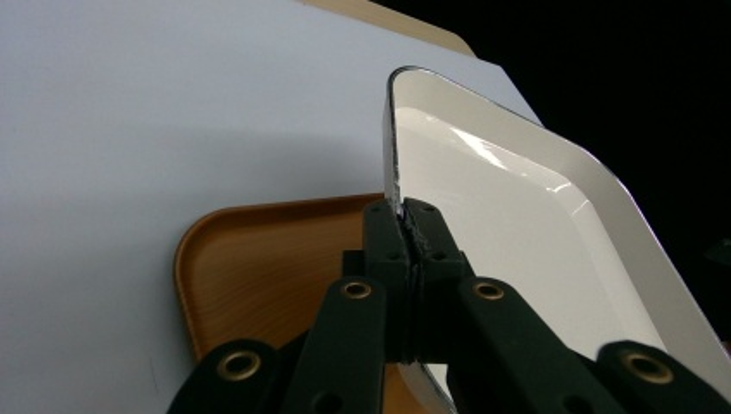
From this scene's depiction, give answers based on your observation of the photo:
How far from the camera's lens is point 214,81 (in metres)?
0.25

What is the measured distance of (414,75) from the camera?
17.0 centimetres

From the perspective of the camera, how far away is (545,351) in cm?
5.5

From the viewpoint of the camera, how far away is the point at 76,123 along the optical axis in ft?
0.60

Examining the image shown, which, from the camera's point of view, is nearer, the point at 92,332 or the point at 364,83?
the point at 92,332

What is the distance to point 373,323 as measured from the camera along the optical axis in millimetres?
62

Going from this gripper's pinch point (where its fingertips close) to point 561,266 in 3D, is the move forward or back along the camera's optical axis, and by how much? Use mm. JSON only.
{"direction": "forward", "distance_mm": 44}

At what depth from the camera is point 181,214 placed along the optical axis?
19.0 cm

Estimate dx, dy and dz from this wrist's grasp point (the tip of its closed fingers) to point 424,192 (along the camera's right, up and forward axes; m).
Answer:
(0.012, 0.013, 0.024)

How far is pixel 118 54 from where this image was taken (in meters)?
0.22

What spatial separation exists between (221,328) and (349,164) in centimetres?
15.5

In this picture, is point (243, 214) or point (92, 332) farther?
point (243, 214)

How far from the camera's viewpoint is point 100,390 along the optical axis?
0.446ft

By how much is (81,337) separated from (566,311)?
0.606ft

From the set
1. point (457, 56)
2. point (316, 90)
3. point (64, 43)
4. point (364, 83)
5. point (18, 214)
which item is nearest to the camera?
point (18, 214)

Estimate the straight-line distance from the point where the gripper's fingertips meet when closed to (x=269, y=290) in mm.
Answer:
100

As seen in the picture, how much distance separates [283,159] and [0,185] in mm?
137

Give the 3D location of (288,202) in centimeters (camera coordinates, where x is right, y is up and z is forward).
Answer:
(-4.3, 0.3, 21.1)

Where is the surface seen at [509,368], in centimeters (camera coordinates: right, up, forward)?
(2.1, -2.3, 5.3)

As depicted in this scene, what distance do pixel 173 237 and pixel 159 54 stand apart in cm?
12.9

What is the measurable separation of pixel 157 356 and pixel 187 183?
8.9 centimetres

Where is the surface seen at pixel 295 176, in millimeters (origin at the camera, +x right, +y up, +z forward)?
(-46, 20, 247)

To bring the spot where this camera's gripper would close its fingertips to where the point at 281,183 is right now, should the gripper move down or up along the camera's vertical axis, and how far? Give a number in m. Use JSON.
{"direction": "up", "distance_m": 0.022}

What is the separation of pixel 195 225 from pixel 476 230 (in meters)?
0.12

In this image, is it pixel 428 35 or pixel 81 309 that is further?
pixel 428 35

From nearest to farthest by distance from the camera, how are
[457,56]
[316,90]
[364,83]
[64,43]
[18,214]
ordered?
[18,214], [64,43], [316,90], [364,83], [457,56]

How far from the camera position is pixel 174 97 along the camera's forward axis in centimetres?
22.5
